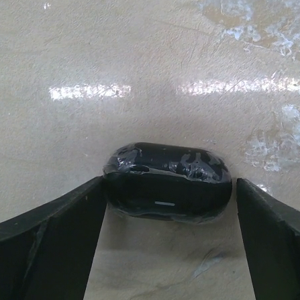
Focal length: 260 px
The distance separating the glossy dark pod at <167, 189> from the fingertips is 2.0 centimetres.
